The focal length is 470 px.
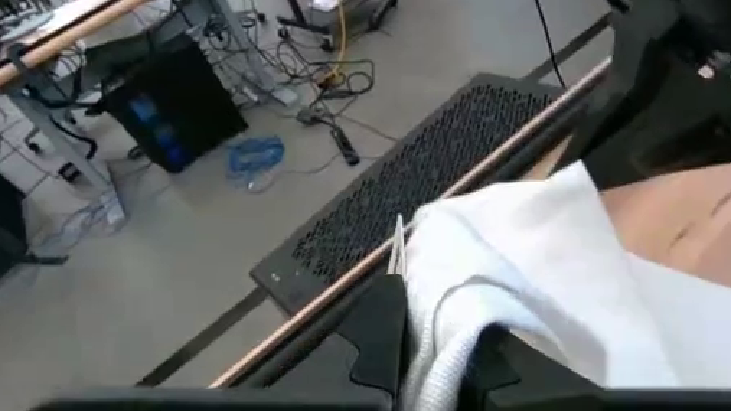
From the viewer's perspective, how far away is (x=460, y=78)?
2039mm

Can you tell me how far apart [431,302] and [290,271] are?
65.7 cm

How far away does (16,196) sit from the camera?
2.753m

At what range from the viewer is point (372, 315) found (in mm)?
80

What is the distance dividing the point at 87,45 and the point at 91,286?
1.067 m

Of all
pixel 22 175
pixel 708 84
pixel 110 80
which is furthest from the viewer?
pixel 22 175

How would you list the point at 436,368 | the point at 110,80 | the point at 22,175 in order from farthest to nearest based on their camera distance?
the point at 22,175 > the point at 110,80 > the point at 436,368

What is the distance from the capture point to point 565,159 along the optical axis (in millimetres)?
219

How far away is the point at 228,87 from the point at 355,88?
0.694 meters

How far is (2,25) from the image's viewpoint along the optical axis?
6.652 ft

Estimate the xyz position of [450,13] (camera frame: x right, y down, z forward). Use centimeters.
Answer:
(45.3, -102.2, 250.3)

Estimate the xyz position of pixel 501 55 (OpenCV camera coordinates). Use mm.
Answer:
(595, -658, 2060)

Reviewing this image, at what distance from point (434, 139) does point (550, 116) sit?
0.426m

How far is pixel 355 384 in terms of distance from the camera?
0.057 meters

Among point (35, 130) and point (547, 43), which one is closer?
point (547, 43)

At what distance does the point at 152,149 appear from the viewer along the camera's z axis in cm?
224.8

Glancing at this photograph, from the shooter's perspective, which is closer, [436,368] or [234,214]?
[436,368]

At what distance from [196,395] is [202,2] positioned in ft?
8.244

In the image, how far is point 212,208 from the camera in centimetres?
201.7

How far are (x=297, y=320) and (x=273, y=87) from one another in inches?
92.96

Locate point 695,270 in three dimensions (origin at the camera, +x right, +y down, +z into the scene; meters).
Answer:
(0.206, 0.040, 0.288)

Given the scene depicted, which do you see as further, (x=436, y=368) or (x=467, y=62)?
(x=467, y=62)

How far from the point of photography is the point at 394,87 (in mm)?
2175
